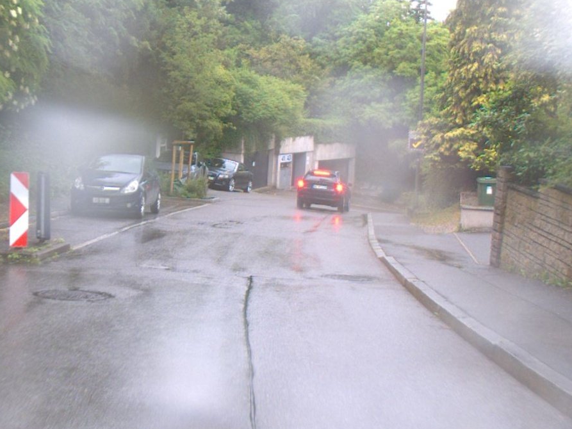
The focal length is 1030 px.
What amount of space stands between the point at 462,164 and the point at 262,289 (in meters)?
21.6

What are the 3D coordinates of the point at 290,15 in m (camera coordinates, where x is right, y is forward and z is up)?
(0.34, 72.01, 13.32)

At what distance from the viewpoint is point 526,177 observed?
1561cm

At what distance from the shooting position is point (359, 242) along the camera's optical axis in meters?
21.4

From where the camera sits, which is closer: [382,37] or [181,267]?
[181,267]

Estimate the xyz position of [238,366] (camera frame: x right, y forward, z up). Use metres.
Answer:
(-0.35, 7.73, -1.07)

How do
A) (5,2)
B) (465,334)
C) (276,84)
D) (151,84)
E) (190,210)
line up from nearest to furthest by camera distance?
(465,334)
(5,2)
(190,210)
(151,84)
(276,84)

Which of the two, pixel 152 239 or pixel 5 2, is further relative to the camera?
pixel 5 2

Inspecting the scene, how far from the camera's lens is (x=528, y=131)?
15125 mm

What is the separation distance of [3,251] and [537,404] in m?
9.10

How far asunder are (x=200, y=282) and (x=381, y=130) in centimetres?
6221

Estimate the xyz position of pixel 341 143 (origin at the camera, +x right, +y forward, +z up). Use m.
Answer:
(3.65, 68.75, 4.49)

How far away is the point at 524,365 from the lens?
8023mm

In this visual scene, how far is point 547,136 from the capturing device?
15812 millimetres

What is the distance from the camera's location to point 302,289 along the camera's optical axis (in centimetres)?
1249

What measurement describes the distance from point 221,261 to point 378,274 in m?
2.33

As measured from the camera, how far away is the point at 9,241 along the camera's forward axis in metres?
14.1

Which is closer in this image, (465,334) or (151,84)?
(465,334)

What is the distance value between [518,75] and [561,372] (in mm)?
8283

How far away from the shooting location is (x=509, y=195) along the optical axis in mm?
15810

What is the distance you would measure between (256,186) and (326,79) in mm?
12887

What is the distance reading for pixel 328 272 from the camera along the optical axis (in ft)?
48.1

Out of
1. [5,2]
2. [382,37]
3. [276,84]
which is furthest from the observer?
[382,37]
